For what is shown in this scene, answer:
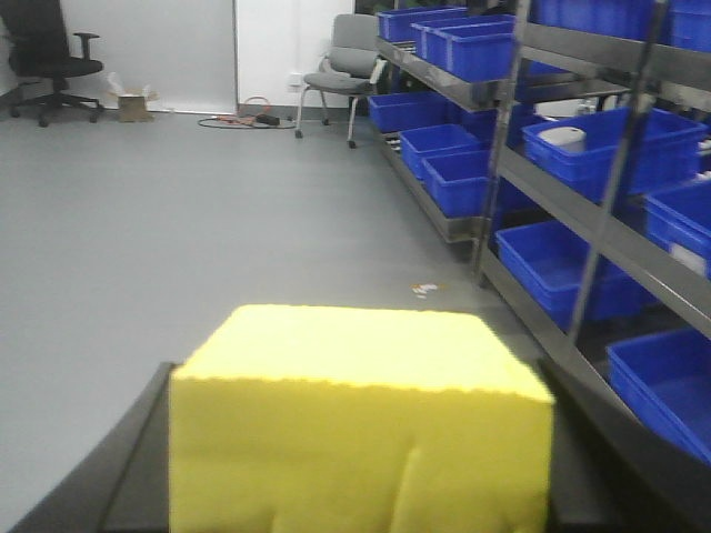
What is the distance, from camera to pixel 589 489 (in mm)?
82

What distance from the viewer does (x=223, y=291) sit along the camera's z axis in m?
2.029

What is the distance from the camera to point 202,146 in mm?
3764

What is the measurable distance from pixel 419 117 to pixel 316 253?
131.3 cm

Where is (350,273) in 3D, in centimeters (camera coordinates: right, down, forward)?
(-0.4, 10.5, 221.4)

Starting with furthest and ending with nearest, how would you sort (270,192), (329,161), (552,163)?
(329,161), (270,192), (552,163)

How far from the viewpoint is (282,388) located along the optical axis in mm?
71

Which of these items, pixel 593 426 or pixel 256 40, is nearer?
pixel 593 426

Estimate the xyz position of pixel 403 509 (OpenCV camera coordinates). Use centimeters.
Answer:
(0.7, 3.5, 7.6)

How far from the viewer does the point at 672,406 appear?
1304 mm

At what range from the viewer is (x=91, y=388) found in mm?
1517

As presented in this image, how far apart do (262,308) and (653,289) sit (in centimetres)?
125.7

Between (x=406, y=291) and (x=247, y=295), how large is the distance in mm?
592

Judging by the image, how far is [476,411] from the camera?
0.072m

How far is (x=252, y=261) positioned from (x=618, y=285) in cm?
134.4

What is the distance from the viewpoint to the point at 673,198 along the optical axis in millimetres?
1252

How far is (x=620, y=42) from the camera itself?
4.142ft

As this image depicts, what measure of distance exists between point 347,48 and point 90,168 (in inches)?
69.17

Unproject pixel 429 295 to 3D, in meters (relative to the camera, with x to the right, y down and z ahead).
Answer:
(0.293, 0.183, 2.090)

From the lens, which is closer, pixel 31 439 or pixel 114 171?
pixel 31 439

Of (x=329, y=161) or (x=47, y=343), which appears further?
(x=329, y=161)

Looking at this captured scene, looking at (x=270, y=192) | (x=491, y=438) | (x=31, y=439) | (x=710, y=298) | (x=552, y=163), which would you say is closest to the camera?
(x=491, y=438)

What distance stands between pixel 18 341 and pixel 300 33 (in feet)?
10.202
